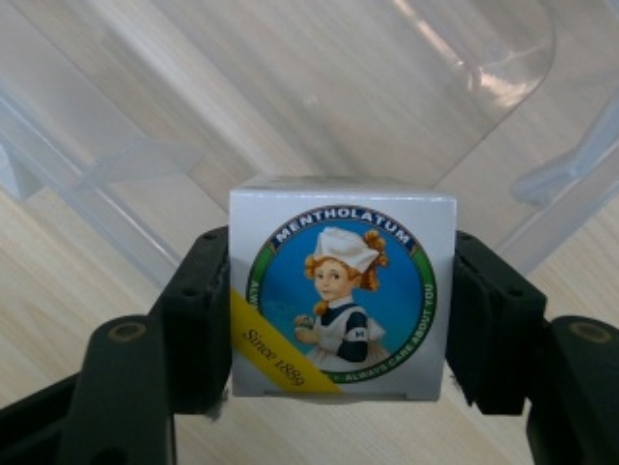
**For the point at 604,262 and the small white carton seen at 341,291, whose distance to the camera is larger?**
The point at 604,262 lies farther out.

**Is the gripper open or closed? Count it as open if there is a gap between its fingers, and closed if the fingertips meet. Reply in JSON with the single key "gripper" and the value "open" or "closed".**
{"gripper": "open"}

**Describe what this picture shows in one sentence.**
Two black gripper fingers are on either side of a white Mentholatum box with a round picture of a girl in a white cap, above a clear plastic container on a light wood-grain surface.

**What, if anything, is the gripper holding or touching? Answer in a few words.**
A white Mentholatum box

